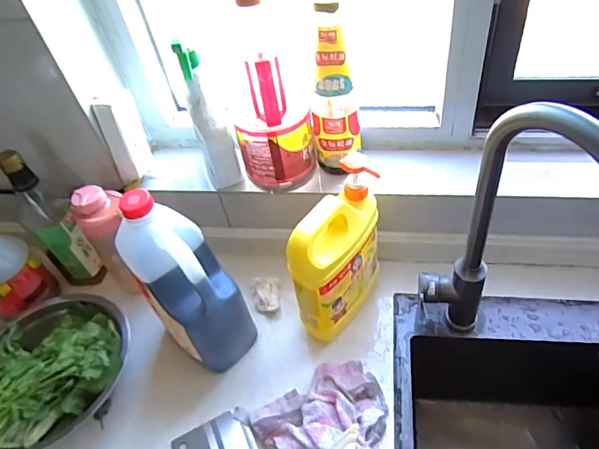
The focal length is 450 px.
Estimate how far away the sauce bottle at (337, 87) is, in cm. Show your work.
Opposite edges: (327, 2), (340, 172)
Actual size ~ 24.3 cm
Size in pixels = sqrt((340 - 327)**2 + (172 - 2)**2) = 170 px
Distance from the camera = focal length * actual size / size in pixels = 450 * 24.3 / 170 = 64.3 cm
